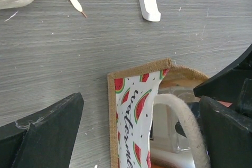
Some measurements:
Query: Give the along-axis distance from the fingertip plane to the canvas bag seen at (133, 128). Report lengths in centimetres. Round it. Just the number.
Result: 4
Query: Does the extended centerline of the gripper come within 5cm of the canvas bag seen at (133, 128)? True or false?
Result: false
